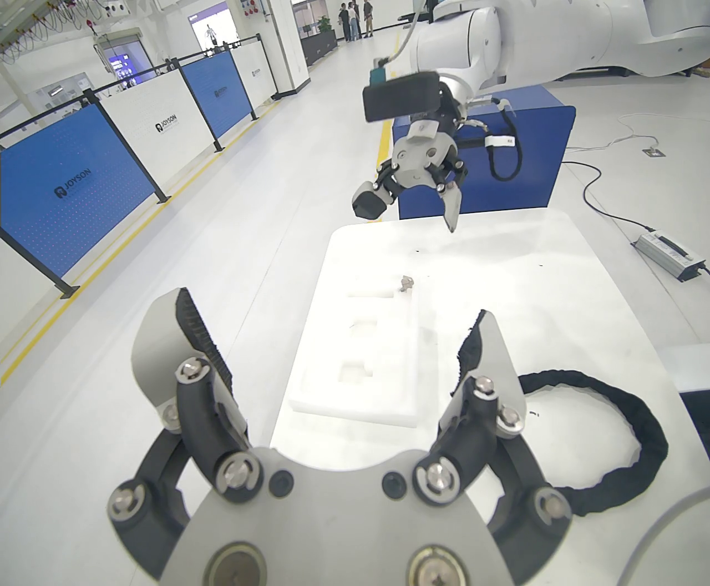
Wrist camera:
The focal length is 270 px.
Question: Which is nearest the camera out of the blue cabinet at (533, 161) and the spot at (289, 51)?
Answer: the blue cabinet at (533, 161)

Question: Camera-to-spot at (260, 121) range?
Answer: ~4.6 m

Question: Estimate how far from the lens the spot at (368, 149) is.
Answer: ~2.7 m

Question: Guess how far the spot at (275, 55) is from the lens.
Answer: ~5.0 m

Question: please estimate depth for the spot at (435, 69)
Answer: ~0.3 m

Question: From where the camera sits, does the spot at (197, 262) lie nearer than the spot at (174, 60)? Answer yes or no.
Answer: yes

